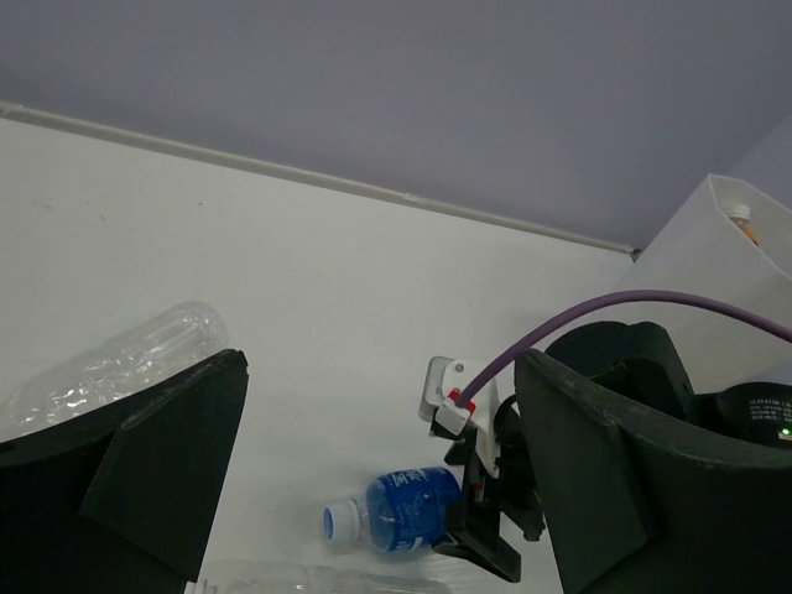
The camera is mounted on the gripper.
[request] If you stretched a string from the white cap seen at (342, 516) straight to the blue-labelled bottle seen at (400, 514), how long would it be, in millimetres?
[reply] My estimate is 55 millimetres.
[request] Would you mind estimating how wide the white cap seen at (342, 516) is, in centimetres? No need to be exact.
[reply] Something like 3 centimetres.
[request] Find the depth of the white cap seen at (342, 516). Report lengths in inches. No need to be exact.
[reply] 16 inches from the camera.
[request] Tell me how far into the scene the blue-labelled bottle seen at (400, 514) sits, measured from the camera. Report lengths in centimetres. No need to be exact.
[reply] Estimated at 39 centimetres.
